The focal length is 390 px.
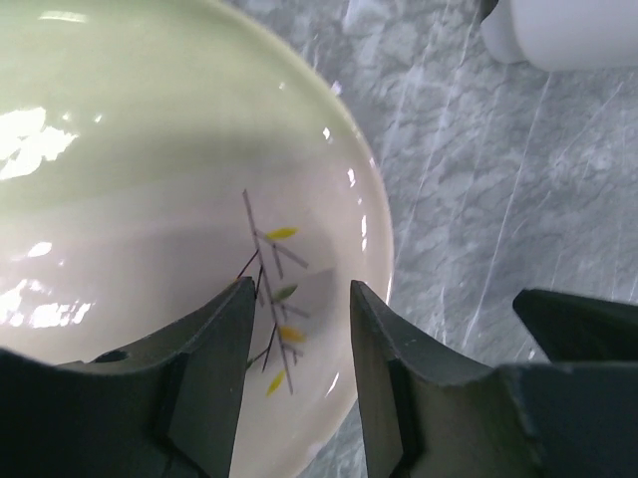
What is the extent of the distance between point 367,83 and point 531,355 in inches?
9.37

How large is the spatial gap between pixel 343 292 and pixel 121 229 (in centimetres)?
10.0

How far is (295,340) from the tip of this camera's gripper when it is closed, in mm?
38

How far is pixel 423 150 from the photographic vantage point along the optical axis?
0.20m

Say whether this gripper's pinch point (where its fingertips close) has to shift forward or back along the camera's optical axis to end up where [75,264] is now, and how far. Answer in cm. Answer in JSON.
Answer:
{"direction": "back", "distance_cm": 1.9}

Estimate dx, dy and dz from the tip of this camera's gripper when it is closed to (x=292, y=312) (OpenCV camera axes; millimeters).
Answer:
(-5, 14, 24)

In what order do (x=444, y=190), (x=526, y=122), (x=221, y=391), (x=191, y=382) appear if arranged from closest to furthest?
1. (x=191, y=382)
2. (x=221, y=391)
3. (x=444, y=190)
4. (x=526, y=122)

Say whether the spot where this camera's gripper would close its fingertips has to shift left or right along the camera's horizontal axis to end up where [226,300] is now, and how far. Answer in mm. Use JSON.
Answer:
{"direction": "left", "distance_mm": 21}

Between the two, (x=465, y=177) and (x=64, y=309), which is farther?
(x=465, y=177)

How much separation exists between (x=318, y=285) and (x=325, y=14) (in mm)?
115

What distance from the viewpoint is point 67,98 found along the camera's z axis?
120 millimetres

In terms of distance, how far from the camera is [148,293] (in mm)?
144

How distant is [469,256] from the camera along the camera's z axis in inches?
9.09

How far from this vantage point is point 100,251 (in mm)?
133

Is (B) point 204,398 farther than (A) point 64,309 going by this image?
No

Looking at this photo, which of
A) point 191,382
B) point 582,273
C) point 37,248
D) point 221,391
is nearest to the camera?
point 191,382

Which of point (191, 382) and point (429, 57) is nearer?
point (191, 382)

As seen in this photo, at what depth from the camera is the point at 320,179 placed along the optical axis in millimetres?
170

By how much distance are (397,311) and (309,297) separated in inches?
2.27

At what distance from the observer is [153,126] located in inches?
5.27

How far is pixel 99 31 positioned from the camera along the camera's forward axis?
12.1 centimetres

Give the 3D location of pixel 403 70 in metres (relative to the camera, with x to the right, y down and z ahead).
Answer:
(0.040, -0.080, 0.182)

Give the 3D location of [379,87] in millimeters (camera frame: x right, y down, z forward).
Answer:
(28, -70, 177)

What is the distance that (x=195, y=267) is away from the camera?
0.494 feet

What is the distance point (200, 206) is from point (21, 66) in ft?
0.22

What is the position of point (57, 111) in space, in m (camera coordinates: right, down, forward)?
(-0.081, -0.041, 0.120)
